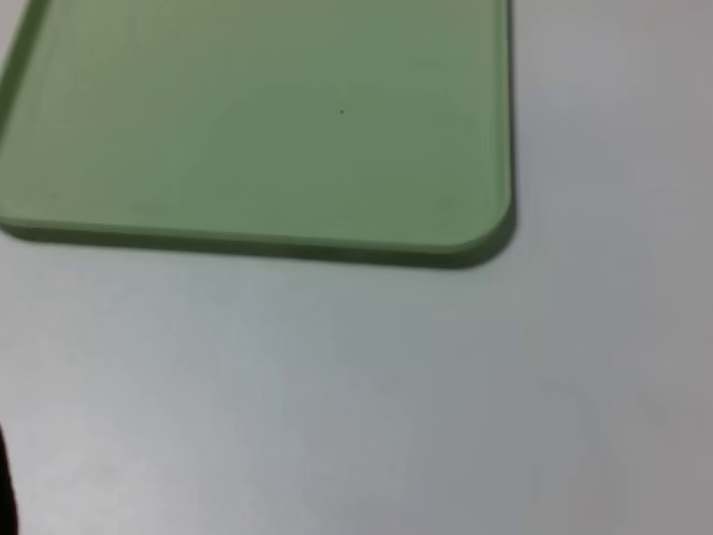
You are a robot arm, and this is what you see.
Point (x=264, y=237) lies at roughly 42 centimetres from the camera.
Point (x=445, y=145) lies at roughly 45 centimetres from the camera.
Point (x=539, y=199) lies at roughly 44 centimetres from the camera.
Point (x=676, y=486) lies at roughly 37 centimetres from the camera.
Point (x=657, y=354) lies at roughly 40 centimetres from the camera.
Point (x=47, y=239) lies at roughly 43 centimetres from the camera.
